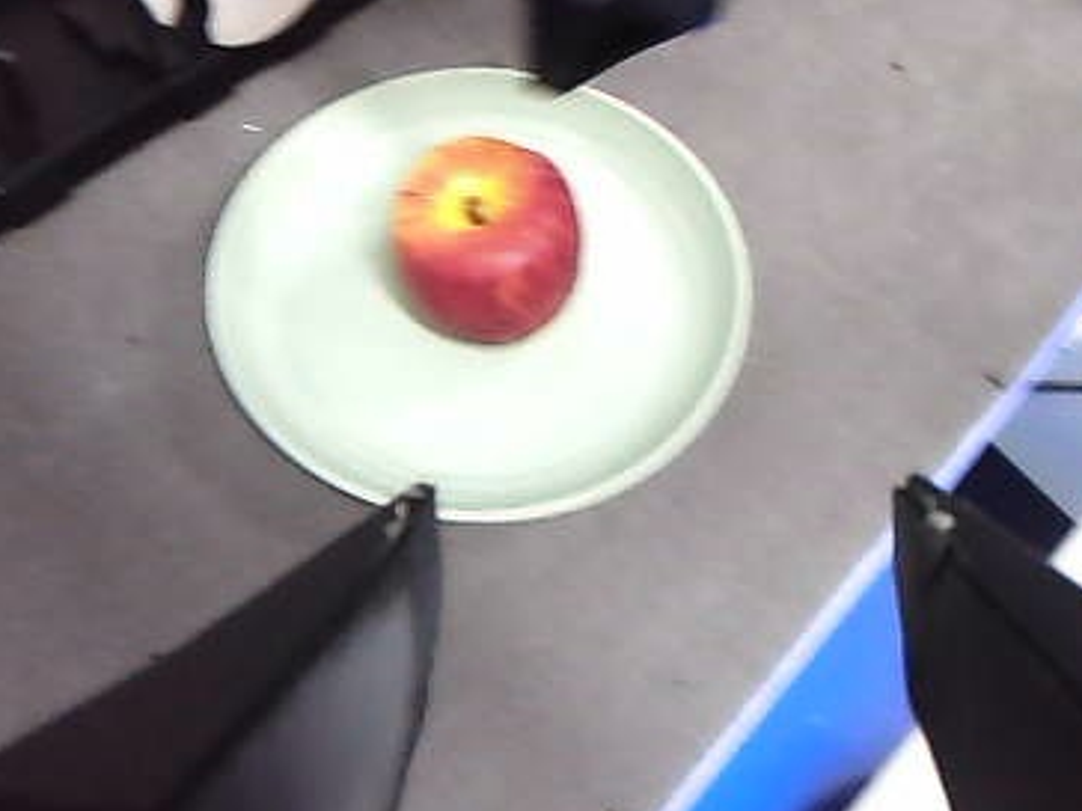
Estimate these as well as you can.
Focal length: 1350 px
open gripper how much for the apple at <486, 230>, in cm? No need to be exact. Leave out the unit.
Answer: 7
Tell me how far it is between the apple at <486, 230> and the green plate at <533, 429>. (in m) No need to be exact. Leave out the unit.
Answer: 0.08
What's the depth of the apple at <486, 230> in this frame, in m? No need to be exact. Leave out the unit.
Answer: 0.48
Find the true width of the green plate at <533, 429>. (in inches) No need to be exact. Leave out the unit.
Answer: 8
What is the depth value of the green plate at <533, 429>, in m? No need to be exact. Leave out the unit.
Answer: 0.50
